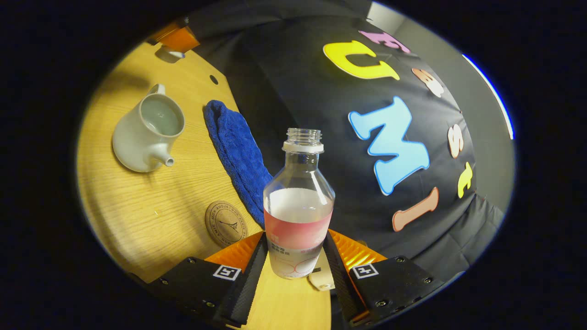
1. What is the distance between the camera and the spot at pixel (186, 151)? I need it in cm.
Roughly 18.1 cm.
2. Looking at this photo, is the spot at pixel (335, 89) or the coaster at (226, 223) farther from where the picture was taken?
The spot at pixel (335, 89) sits farther back.
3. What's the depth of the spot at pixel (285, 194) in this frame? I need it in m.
It's roughly 0.099 m from the lens.
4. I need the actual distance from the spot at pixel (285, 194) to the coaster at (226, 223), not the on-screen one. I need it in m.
About 0.137 m, straight-line.
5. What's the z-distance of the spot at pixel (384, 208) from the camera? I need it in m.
0.485 m.
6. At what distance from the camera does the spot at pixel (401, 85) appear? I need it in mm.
It's about 452 mm away.
